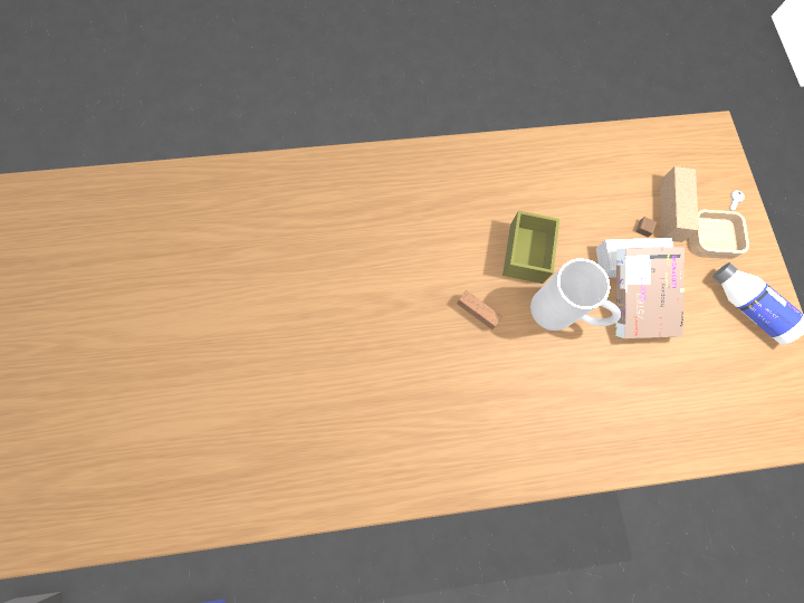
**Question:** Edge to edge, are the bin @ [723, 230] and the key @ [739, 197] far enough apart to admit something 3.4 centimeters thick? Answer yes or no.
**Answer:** No

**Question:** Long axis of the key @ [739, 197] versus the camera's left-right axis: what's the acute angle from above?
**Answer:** 67°

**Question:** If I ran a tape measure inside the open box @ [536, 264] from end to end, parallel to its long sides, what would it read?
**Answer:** 7.5 centimeters

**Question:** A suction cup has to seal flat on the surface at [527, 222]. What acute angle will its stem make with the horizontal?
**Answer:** 1°

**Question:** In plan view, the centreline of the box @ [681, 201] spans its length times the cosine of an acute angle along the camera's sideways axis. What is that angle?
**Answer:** 83°

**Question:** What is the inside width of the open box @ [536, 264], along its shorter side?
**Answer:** 5.1 centimeters

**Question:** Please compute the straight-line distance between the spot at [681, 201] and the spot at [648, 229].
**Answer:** 5.8 centimeters

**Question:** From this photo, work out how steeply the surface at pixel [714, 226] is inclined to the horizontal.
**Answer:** 0°

